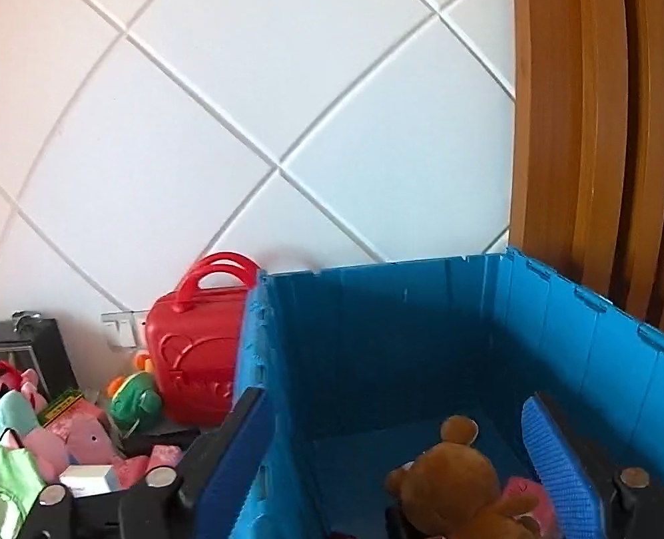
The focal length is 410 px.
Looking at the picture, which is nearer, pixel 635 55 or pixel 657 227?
pixel 635 55

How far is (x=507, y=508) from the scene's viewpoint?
341 millimetres

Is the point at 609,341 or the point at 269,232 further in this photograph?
the point at 269,232

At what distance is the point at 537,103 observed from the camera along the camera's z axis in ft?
1.962

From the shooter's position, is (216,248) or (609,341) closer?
(609,341)

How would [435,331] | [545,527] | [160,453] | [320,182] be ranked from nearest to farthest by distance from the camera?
[545,527], [160,453], [435,331], [320,182]

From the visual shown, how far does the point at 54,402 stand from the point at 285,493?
707 millimetres

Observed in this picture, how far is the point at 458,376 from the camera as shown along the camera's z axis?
661 mm

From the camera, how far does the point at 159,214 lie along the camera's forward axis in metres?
0.723

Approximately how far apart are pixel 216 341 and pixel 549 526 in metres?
0.539

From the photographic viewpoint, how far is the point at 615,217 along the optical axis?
2.077ft

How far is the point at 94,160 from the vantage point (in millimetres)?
677

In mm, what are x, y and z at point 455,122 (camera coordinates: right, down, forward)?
(224, -281, 712)

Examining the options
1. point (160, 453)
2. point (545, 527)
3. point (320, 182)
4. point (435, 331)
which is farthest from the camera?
point (320, 182)

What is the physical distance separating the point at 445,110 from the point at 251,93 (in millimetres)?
356

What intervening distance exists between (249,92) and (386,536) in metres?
0.729

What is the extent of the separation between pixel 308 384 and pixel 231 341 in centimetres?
13.9

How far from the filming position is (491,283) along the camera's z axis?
2.048 feet

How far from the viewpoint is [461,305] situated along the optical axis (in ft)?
2.063

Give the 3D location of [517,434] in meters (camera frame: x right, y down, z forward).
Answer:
(0.283, 0.259, 0.555)

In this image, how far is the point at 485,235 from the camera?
30.95 inches

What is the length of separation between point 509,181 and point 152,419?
0.812 metres

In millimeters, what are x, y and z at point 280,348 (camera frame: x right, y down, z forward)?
(-63, 92, 477)
